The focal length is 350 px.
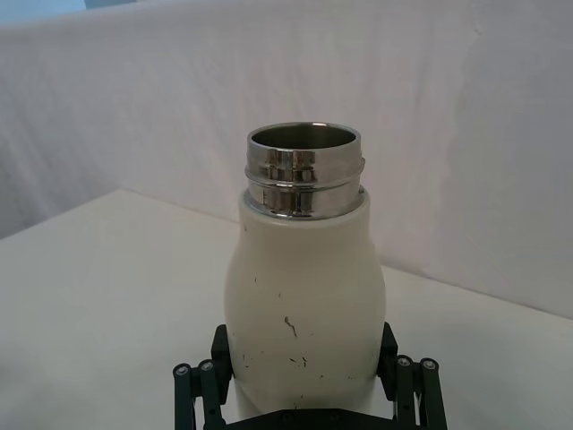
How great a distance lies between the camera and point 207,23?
0.388 m

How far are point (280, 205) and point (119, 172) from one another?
0.615 m

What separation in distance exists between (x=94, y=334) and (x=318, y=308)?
1.060 ft

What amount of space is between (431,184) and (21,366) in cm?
42.2

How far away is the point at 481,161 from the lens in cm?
30.4

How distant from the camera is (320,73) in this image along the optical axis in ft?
1.132

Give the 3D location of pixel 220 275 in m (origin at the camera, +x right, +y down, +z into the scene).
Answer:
(-0.083, 0.066, 0.427)

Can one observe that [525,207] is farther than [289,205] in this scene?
Yes

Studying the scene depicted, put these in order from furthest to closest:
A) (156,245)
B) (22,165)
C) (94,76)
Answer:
(22,165) > (94,76) > (156,245)

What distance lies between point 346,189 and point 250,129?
1.091ft

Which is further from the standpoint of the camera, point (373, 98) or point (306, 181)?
point (373, 98)

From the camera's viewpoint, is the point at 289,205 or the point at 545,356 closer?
the point at 289,205

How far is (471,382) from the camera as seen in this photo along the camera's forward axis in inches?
11.04

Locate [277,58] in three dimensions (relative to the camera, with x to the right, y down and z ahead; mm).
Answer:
(-12, -167, 362)

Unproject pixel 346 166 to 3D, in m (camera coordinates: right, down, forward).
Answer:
(0.018, -0.018, 0.115)

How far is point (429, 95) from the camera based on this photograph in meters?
0.302

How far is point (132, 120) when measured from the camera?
1.783ft

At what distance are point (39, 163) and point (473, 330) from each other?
0.928 metres

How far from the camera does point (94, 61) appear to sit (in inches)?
20.65

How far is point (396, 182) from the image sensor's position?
0.358 metres

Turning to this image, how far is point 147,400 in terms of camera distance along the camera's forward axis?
286mm

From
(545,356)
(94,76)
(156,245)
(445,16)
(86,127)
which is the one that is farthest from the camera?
(86,127)

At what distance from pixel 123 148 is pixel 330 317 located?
0.581 meters
